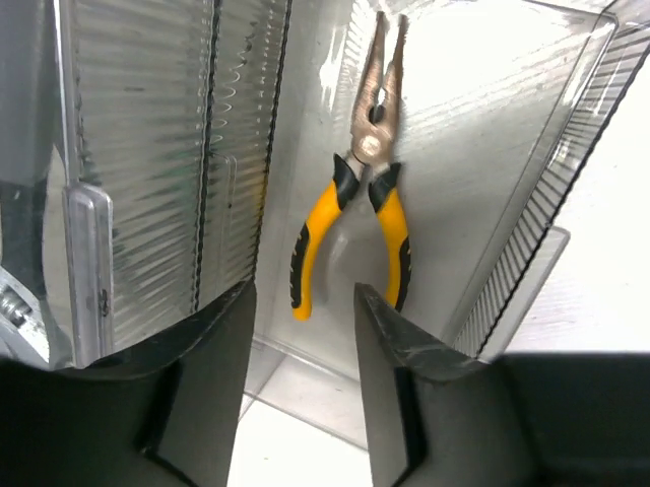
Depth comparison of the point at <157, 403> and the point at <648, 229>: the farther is the point at <648, 229>.
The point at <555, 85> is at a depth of eighteen centimetres.
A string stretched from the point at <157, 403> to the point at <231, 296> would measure six centimetres.
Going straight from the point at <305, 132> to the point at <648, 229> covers eighteen centimetres.
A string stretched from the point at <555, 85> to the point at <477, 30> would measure four centimetres.
